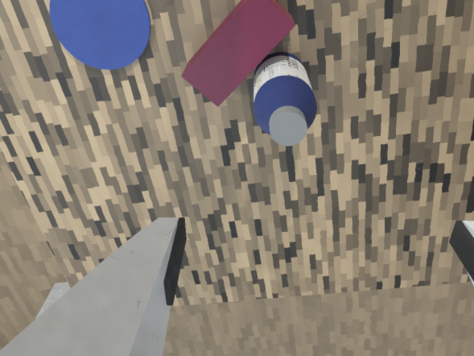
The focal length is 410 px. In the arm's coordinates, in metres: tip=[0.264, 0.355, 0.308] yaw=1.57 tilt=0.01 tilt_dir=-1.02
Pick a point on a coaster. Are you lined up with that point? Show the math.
Coaster: pixel (100, 18)
Where the gripper would land: (278, 33)
Error right in the picture ≈ -0.174 m
Error up in the picture ≈ 0.004 m
Picture right, in the arm's axes = (cos(yaw), sin(yaw)) = (cos(1.57), sin(1.57)) = (0.001, 1.000)
Picture up, in the arm's axes = (-sin(yaw), cos(yaw)) = (-1.000, 0.001)
Move = error right · picture right + error up · picture up = -0.174 · (0.001, 1.000) + 0.004 · (-1.000, 0.001) = (-0.004, -0.174) m
Target = tip + move = (0.264, 0.355) + (-0.004, -0.174) = (0.260, 0.181) m
Distance to move = √((-0.004)² + (-0.174)²) = 0.174 m
Lined up (within 0.02 m)? 0.174 ≥ 0.02, so no
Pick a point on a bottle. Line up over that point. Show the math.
Bottle: pixel (283, 98)
Where the gripper would land: (278, 33)
Error right in the picture ≈ 0.004 m
Error up in the picture ≈ -0.039 m
Picture right, in the arm's axes = (cos(yaw), sin(yaw)) = (cos(1.57), sin(1.57)) = (0.001, 1.000)
Picture up, in the arm's axes = (-sin(yaw), cos(yaw)) = (-1.000, 0.001)
Move = error right · picture right + error up · picture up = 0.004 · (0.001, 1.000) + (-0.039) · (-1.000, 0.001) = (0.039, 0.004) m
Target = tip + move = (0.264, 0.355) + (0.039, 0.004) = (0.303, 0.359) m
Distance to move = √(0.039² + 0.004²) = 0.039 m
Lined up before moving (within 0.02 m)? 0.039 ≥ 0.02, so no
